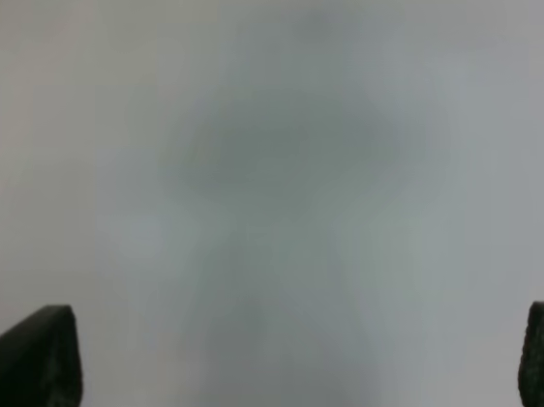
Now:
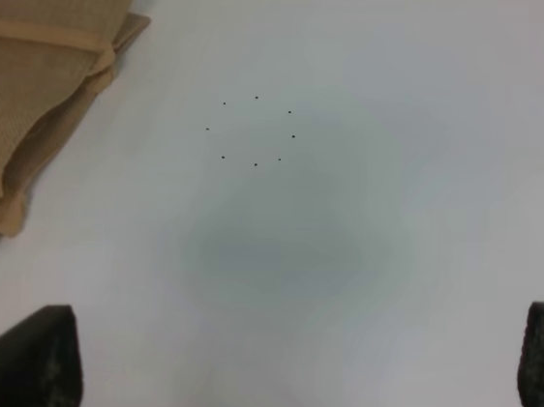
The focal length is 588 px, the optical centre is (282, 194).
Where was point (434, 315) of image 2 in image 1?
[471, 229]
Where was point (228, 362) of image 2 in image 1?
[248, 273]
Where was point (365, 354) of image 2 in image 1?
[393, 269]
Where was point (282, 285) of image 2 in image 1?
[306, 192]
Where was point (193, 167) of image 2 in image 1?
[209, 53]
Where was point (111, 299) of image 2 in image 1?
[123, 202]
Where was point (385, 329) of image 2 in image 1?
[417, 243]
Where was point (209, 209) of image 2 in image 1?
[227, 103]
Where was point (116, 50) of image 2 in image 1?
out of view
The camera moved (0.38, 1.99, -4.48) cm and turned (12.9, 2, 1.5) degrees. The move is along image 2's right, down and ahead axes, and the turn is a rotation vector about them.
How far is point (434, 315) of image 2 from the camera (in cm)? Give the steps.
Same point in image 1: (471, 229)
Lens distortion: small
With the camera's turn undone = (471, 229) rotated by (-12.9, -2, -1.5) degrees = (458, 360)
Disparity in y = 360 − 315 = 45 px
Pixels from centre = 360 − 194 = 166 px
Depth = (focal length × move down − pixels from centre × move ahead) / disparity = (588 × 1.99 − 166 × (-4.48)) / 45 = (1170.12 − (-743.68)) / 45 = 1913.8 / 45 = 42.5 cm
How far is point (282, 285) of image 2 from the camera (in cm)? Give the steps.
Same point in image 1: (306, 192)
Lens distortion: small
With the camera's turn undone = (306, 192) rotated by (-12.9, -2, -1.5) degrees = (287, 326)
Disparity in y = 326 − 285 = 41 px
Pixels from centre = 326 − 194 = 132 px
Depth = (focal length × move down − pixels from centre × move ahead) / disparity = (588 × 1.99 − 132 × (-4.48)) / 41 = (1170.12 − (-591.36)) / 41 = 1761.48 / 41 = 43.0 cm
